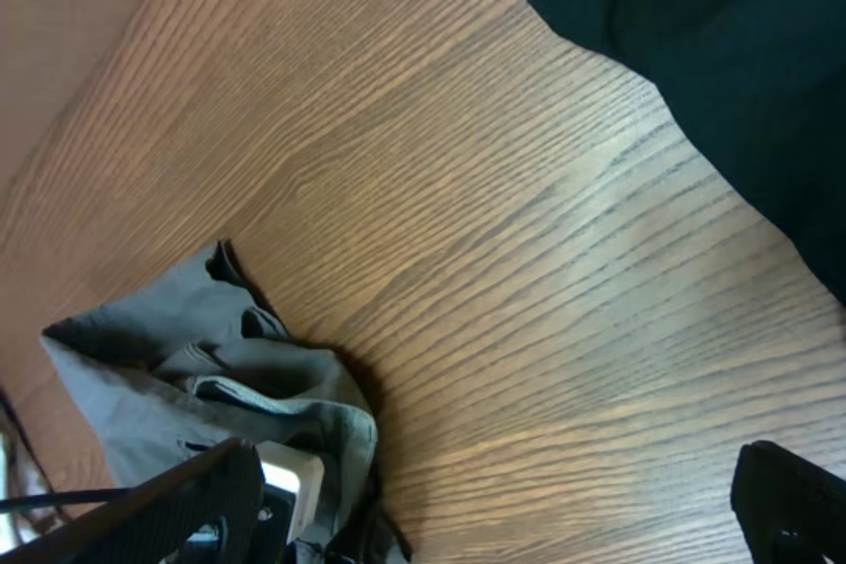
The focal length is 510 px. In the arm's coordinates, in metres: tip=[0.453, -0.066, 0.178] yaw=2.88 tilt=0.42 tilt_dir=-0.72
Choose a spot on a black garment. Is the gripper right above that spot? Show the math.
Black garment: pixel (768, 69)
Where the gripper would land: (631, 267)
Error right in the image ≈ 0.049 m
Error up in the image ≈ 0.090 m
Image right, in the arm's axes = (cos(yaw), sin(yaw)) = (cos(2.88), sin(2.88)) = (-0.966, 0.259)
Image up, in the arm's axes = (-sin(yaw), cos(yaw)) = (-0.259, -0.966)
Move = error right · image right + error up · image up = 0.049 · (-0.966, 0.259) + 0.090 · (-0.259, -0.966) = (-0.071, -0.074) m
Goal = tip + move = (0.453, -0.066) + (-0.071, -0.074) = (0.382, -0.140) m
Distance to move = √((-0.071)² + (-0.074)²) = 0.103 m
Lined up (within 0.02 m)? 0.103 ≥ 0.02, so no
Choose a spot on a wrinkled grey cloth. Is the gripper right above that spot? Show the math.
Wrinkled grey cloth: pixel (185, 370)
Where the gripper would land: (631, 267)
Error right in the image ≈ -0.339 m
Error up in the image ≈ -0.115 m
Image right, in the arm's axes = (cos(yaw), sin(yaw)) = (cos(2.88), sin(2.88)) = (-0.966, 0.259)
Image up, in the arm's axes = (-sin(yaw), cos(yaw)) = (-0.259, -0.966)
Move = error right · image right + error up · image up = -0.339 · (-0.966, 0.259) + (-0.115) · (-0.259, -0.966) = (0.357, 0.023) m
Goal = tip + move = (0.453, -0.066) + (0.357, 0.023) = (0.810, -0.043) m
Distance to move = √(0.357² + 0.023²) = 0.358 m
Lined up (within 0.02 m)? 0.358 ≥ 0.02, so no
